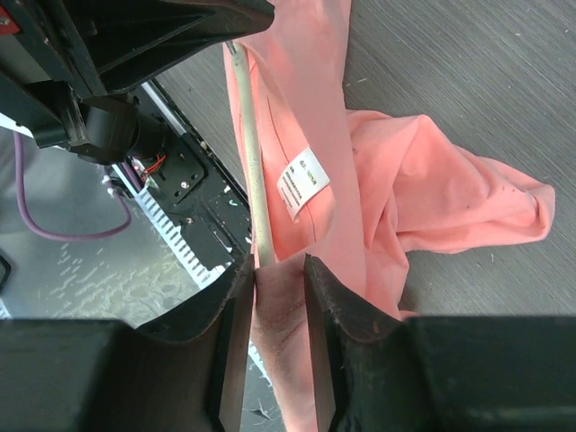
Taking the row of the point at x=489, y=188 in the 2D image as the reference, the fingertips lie below it.
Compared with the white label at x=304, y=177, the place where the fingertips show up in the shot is lower.
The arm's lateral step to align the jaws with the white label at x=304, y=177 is 13 mm to the right.
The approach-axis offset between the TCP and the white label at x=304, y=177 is 54 mm.
